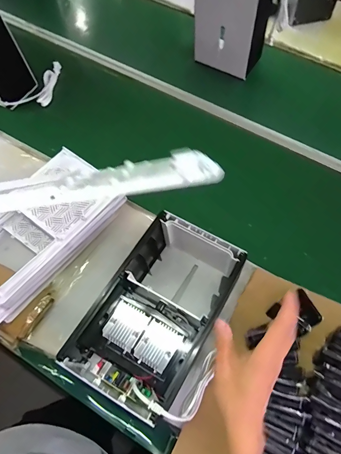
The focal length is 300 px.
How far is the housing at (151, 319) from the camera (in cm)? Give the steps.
Edges: (215, 235), (106, 397)
Physical size ≈ 40.5 cm
Apparent size = √((215 - 106)² + (397 - 235)²) = 195 px
Depth = focal length · physical size / apparent size = 300 · 40.5 / 195 = 62.3 cm
